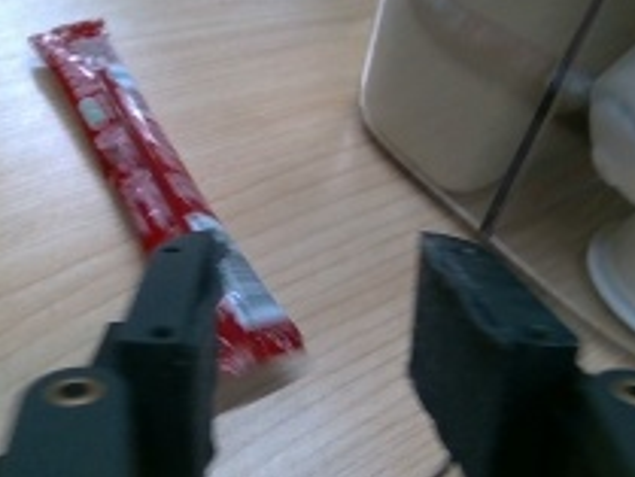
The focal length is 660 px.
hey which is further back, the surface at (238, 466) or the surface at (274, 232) The surface at (274, 232) is the farther one.
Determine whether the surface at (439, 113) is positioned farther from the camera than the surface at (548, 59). Yep.
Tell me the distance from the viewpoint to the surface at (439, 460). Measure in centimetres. Its depth is about 15.1 cm.
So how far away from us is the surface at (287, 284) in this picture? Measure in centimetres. Roughly 18.0 cm.
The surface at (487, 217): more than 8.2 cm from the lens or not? Yep.
